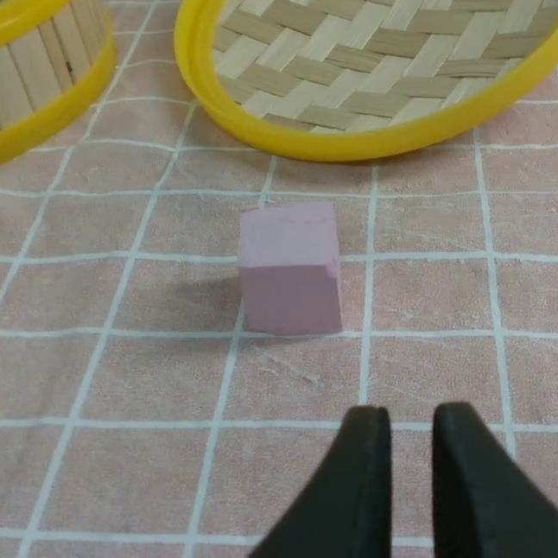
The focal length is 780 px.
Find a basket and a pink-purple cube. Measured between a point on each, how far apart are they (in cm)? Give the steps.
Basket: pixel (364, 41), depth ≈ 42.4 cm
Pink-purple cube: pixel (287, 232), depth ≈ 28.1 cm
Gap in the image plane ≈ 11.2 cm
Depth gap = 42.4 - 28.1 = 14.3 cm
Total distance = √(gap in the image plane² + depth gap²) = √(11.2² + 14.3²) = 18.2 cm
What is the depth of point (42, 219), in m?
0.35
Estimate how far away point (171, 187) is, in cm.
36.1
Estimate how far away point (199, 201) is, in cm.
35.3
